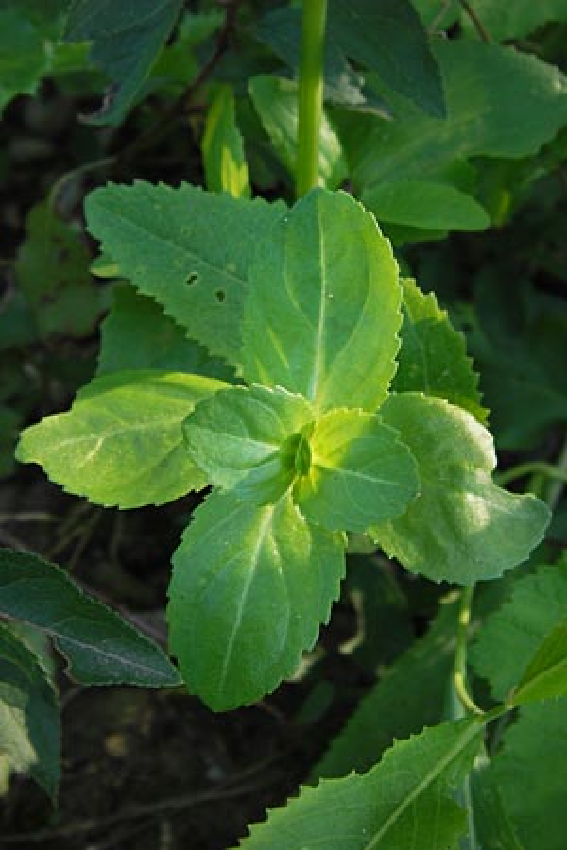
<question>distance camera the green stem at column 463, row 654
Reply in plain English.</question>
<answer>Relative to the camera, the green stem at column 463, row 654 sits at a depth of 49.4 centimeters.</answer>
